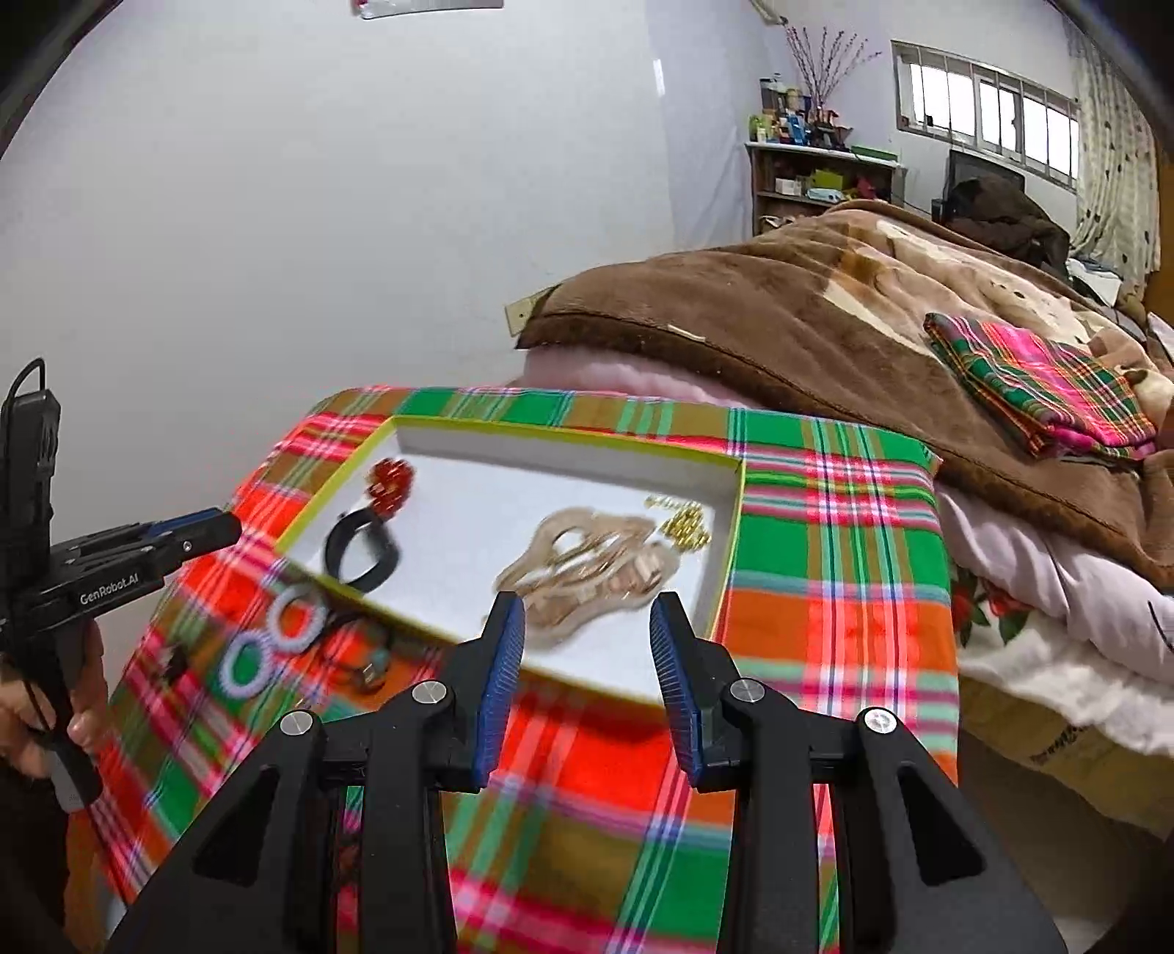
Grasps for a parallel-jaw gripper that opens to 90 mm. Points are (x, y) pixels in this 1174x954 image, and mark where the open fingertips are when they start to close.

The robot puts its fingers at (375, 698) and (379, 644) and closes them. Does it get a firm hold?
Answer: No

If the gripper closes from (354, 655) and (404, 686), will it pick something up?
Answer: Yes

